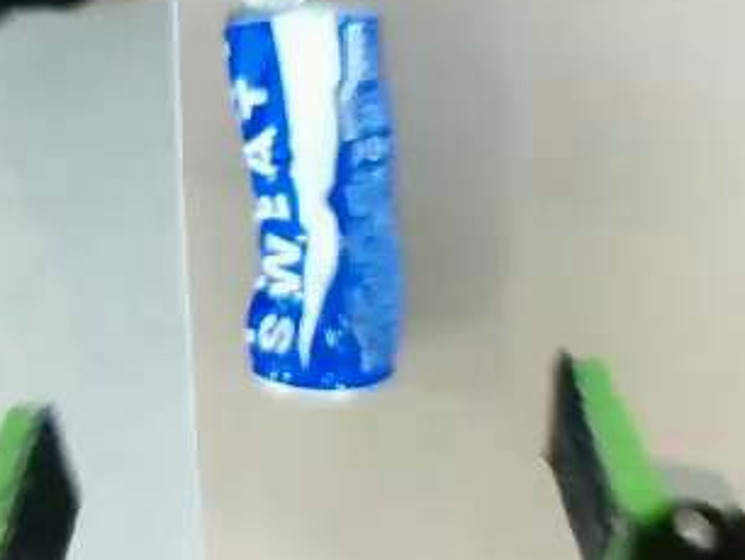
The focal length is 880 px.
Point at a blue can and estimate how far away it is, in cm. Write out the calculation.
Pixel: (312, 103)
Edge pixels: (253, 193), (392, 183)
Size in the image = √((392 − 253)² + (193 − 183)²) = 139 px
Real size ≈ 4.4 cm
Depth = focal length × real size / size in the image = 880 × 4.4 / 139 = 27.9 cm
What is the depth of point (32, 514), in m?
0.12
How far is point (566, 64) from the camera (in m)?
0.29
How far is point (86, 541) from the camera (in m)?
1.51
